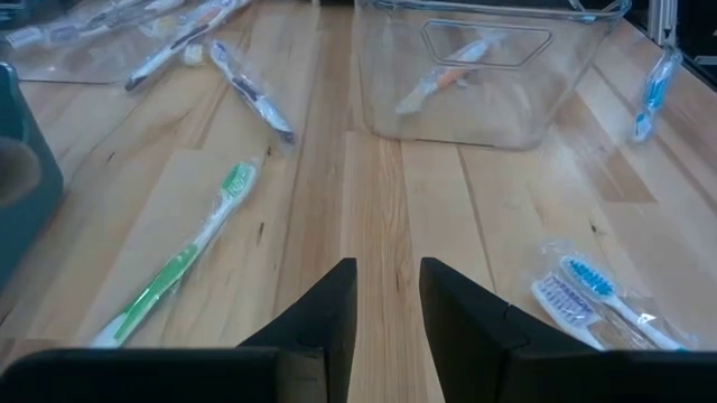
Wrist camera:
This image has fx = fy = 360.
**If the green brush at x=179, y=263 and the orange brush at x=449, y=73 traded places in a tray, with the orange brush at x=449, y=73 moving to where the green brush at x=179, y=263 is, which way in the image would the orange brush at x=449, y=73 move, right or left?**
Left

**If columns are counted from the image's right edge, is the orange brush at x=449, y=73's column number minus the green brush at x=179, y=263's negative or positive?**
Negative

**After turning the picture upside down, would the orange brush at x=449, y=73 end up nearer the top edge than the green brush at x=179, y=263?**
No

